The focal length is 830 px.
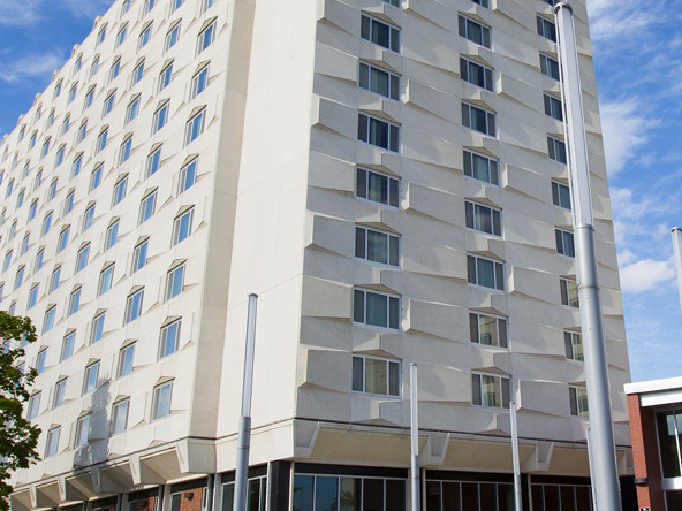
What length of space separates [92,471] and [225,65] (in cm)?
1950

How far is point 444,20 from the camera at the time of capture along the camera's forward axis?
130 feet

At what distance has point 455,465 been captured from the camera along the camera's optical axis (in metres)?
33.1

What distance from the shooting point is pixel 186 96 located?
42.1 m

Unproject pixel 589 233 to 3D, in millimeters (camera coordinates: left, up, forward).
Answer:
(-2184, 200, 6991)

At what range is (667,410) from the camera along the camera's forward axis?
3702 centimetres

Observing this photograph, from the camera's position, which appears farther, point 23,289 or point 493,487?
point 23,289

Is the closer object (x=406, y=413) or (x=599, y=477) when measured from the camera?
(x=599, y=477)

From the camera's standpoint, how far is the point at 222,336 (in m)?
35.2

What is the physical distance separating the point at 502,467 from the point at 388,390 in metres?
6.69

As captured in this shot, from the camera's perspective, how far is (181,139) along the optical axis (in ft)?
135

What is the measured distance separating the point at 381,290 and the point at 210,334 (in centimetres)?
730

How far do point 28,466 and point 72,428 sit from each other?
2.56 m

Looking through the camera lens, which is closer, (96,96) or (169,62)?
(169,62)

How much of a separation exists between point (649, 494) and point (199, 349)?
20.2 metres

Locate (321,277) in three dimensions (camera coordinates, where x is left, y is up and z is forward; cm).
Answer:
(53, -82, 3126)

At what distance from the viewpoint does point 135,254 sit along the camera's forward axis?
42695 mm

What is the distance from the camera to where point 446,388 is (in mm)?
32631

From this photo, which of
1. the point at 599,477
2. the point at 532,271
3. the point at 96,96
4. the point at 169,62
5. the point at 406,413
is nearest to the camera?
the point at 599,477

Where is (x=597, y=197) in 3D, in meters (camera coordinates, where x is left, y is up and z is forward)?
(-13.70, 3.13, 42.43)

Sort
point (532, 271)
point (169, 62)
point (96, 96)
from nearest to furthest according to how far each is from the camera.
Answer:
1. point (532, 271)
2. point (169, 62)
3. point (96, 96)

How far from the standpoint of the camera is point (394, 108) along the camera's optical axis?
35991 mm

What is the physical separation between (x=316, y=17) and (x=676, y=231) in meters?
25.0
